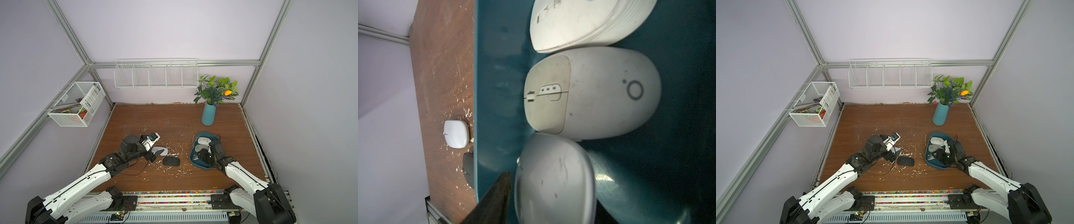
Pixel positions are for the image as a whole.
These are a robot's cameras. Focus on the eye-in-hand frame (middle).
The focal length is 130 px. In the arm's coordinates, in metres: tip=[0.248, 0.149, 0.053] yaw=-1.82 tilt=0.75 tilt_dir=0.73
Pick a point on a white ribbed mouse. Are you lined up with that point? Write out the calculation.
White ribbed mouse: at (580, 23)
Where the gripper would land, going straight down: (564, 159)
Gap right in the image ≈ 0.024 m
Gap up in the image ≈ 0.104 m
Image right, in the arm's axes = (cos(yaw), sin(yaw)) = (cos(-1.82), sin(-1.82)) = (-0.247, -0.969)
Image up, in the arm's axes = (-sin(yaw), cos(yaw)) = (0.969, -0.247)
Move = gap right · image right + gap up · image up = 0.024 · (-0.247, -0.969) + 0.104 · (0.969, -0.247) = (0.095, -0.049) m
New position = tip + move = (0.248, 0.149) + (0.095, -0.049) = (0.343, 0.100) m
Distance to move = √(0.095² + (-0.049)²) = 0.107 m
Lined up (within 0.02 m)? 0.107 ≥ 0.02, so no
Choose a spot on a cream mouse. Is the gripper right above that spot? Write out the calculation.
Cream mouse: at (600, 93)
Where the gripper would land, going straight down: (564, 159)
Gap right in the image ≈ 0.039 m
Gap up in the image ≈ 0.062 m
Image right, in the arm's axes = (cos(yaw), sin(yaw)) = (cos(-1.82), sin(-1.82)) = (-0.247, -0.969)
Image up, in the arm's axes = (-sin(yaw), cos(yaw)) = (0.969, -0.247)
Move = gap right · image right + gap up · image up = 0.039 · (-0.247, -0.969) + 0.062 · (0.969, -0.247) = (0.050, -0.053) m
New position = tip + move = (0.248, 0.149) + (0.050, -0.053) = (0.298, 0.096) m
Distance to move = √(0.050² + (-0.053)²) = 0.073 m
Lined up (within 0.02 m)? 0.073 ≥ 0.02, so no
